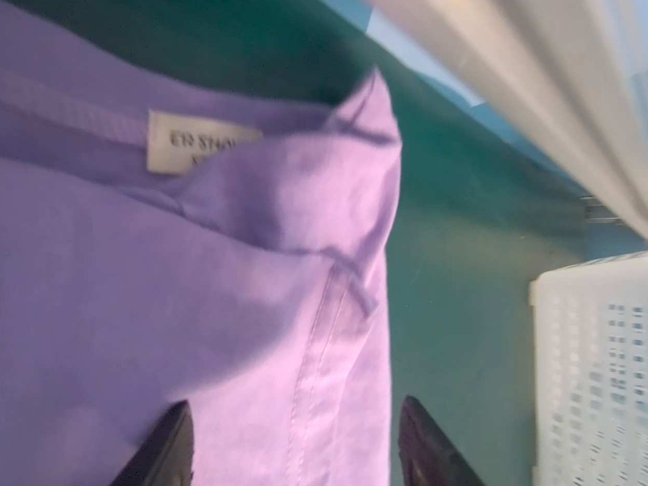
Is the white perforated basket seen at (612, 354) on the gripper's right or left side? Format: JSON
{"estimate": "right"}
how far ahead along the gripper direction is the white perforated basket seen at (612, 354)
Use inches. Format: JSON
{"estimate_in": 4.8}
